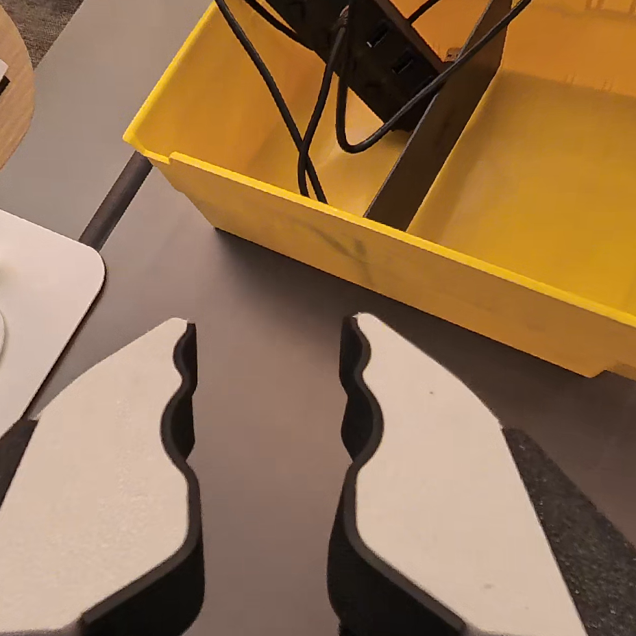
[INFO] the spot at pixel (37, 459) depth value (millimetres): 80
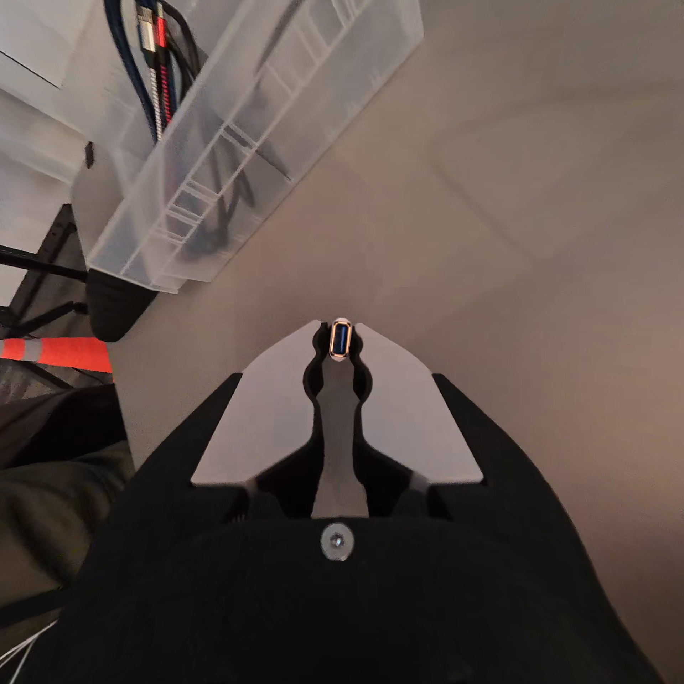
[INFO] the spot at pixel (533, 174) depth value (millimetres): 160
